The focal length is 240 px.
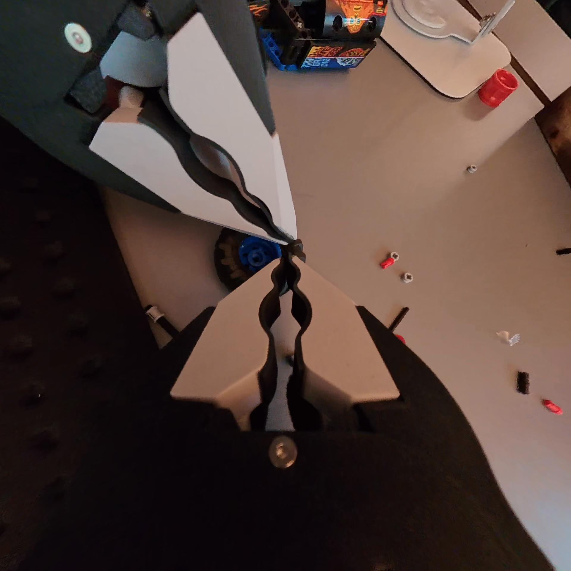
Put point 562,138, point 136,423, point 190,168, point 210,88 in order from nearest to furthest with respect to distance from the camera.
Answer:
point 136,423, point 210,88, point 190,168, point 562,138

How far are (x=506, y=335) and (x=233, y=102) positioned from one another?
247mm

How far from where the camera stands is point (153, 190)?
4.33 inches

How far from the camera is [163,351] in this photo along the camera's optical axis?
0.247 ft

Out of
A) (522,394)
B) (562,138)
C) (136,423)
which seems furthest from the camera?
(562,138)

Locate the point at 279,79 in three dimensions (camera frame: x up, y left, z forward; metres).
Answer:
(0.194, 0.005, 0.226)

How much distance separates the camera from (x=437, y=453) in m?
0.053

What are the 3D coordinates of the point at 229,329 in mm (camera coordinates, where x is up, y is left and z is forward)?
(-15, 20, 84)

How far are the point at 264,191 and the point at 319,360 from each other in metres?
0.085

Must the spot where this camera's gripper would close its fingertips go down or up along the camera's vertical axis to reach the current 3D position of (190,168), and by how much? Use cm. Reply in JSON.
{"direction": "up", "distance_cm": 3.7}

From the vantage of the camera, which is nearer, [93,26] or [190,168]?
[93,26]

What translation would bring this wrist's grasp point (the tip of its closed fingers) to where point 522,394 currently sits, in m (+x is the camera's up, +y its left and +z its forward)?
(-0.097, -0.179, 0.029)

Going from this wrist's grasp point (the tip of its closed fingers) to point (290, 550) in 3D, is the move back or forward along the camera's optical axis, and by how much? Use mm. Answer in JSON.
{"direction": "back", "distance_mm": 115}

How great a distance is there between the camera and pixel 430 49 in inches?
11.09

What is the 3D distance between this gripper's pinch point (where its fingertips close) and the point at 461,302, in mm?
151

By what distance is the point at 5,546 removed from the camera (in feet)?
0.311

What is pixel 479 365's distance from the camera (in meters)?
0.182

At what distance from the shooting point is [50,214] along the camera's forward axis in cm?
13.4

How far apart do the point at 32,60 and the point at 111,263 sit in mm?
91

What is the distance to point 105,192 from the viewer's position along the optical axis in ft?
0.534

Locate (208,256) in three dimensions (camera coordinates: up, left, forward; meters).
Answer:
(0.020, 0.053, 0.165)

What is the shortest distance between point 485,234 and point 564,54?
0.391 meters

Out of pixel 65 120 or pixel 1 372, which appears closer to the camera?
pixel 65 120

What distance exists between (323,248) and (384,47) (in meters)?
0.269

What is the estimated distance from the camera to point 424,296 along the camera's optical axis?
19.0 cm

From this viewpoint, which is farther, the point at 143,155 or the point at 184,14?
the point at 143,155

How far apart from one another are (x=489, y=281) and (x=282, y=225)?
19.4 centimetres
